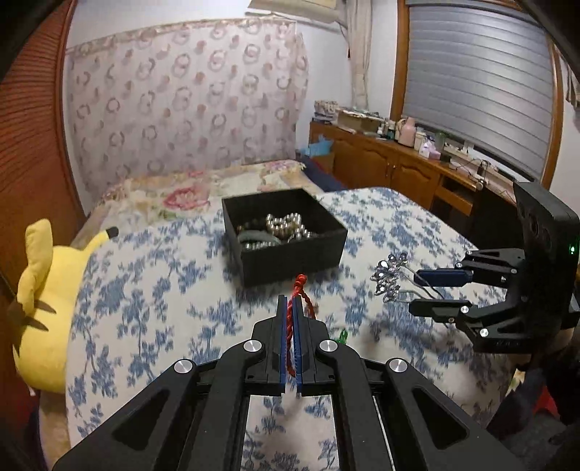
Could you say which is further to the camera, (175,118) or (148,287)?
(175,118)

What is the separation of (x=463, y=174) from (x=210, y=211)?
1.544 meters

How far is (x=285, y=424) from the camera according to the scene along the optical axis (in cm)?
13.6

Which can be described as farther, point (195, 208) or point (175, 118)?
point (175, 118)

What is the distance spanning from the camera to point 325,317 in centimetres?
22.5

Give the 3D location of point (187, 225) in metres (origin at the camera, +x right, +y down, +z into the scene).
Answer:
(-0.169, -0.035, 0.342)

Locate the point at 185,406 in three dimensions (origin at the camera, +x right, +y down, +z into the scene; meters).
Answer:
(-0.032, 0.048, 0.049)

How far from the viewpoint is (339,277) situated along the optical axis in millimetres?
274

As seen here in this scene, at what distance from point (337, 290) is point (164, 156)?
6.680 feet

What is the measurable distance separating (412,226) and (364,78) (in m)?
2.117

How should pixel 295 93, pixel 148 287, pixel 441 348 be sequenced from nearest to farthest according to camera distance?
1. pixel 441 348
2. pixel 148 287
3. pixel 295 93

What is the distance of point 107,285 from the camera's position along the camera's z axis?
0.224 metres

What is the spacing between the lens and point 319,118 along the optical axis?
2044 millimetres

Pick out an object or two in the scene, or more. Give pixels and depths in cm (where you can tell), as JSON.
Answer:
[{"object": "yellow plush toy", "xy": [44, 300]}, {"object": "black jewelry box", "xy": [287, 232], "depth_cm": 31.6}, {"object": "comb", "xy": [389, 277], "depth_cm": 17.9}, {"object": "wooden cabinet", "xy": [392, 166], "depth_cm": 141.1}, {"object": "red braided bracelet", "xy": [299, 290]}]

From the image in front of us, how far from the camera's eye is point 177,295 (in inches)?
9.11

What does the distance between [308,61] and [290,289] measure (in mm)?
2391

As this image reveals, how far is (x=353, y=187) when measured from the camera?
1.830 metres

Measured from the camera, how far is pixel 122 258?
0.268m
